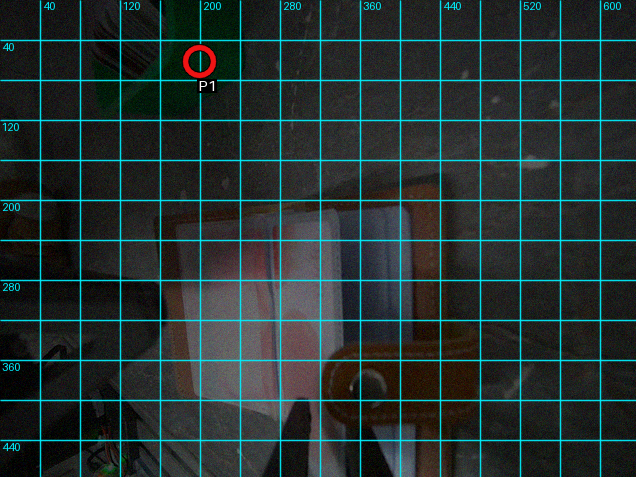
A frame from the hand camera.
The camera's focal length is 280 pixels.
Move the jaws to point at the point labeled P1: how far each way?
54 mm to the left; 102 mm up

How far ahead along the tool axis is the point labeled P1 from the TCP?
Approximately 84 mm

